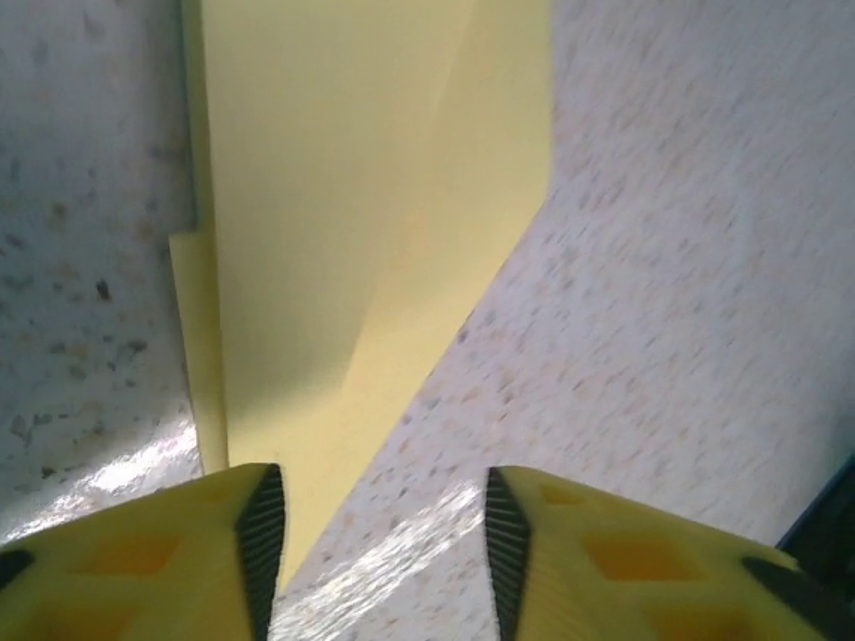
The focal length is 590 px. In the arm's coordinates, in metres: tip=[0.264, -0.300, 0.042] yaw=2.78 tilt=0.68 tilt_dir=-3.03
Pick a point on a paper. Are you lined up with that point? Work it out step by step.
Paper: pixel (370, 57)
Going straight down, the gripper lands at: (280, 416)
Gap right in the picture ~ 0.022 m
Gap up in the picture ~ 0.075 m
Picture right, in the arm's axes = (cos(yaw), sin(yaw)) = (cos(2.78), sin(2.78)) = (-0.935, 0.354)
Picture up, in the arm's axes = (-sin(yaw), cos(yaw)) = (-0.354, -0.935)
Move = gap right * picture right + gap up * picture up = 0.022 * (-0.935, 0.354) + 0.075 * (-0.354, -0.935) = (-0.047, -0.062) m
Target = tip + move = (0.264, -0.300) + (-0.047, -0.062) = (0.217, -0.362) m
Distance to move = sqrt((-0.047)**2 + (-0.062)**2) = 0.078 m
Lined up (within 0.02 m)? 0.078 >= 0.02, so no
